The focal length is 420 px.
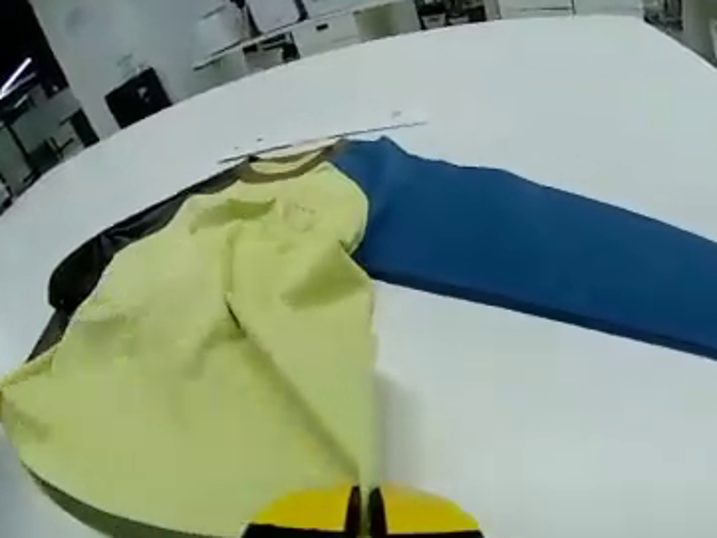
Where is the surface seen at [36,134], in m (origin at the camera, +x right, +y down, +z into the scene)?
(-4.356, -1.909, 4.237)

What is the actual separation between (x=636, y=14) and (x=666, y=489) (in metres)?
2.385

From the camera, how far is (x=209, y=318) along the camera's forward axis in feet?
0.841

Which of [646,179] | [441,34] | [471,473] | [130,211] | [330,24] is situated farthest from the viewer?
[330,24]

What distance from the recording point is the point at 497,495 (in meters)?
0.149

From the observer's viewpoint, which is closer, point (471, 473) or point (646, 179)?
point (471, 473)

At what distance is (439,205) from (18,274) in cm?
73.2

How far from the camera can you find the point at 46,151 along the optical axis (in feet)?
14.334

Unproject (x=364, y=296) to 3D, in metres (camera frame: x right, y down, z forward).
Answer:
(0.004, 0.017, 0.259)

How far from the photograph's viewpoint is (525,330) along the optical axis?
0.681 feet

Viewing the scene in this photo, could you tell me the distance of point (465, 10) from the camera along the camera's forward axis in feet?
12.711

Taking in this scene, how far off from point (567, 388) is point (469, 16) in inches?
189.00

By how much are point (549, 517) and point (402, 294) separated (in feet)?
0.512

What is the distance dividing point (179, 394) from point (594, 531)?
0.727 feet

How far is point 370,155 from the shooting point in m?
0.399

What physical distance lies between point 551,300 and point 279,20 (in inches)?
97.20

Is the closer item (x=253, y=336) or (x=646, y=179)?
(x=253, y=336)

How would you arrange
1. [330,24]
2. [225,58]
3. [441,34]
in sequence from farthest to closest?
[225,58] > [330,24] > [441,34]

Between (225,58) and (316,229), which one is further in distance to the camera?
(225,58)

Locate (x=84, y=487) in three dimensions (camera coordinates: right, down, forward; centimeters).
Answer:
(-16.4, 12.8, 18.5)

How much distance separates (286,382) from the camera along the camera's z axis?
193 millimetres

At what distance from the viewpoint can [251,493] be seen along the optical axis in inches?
6.37

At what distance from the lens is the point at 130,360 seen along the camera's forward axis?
0.257 meters
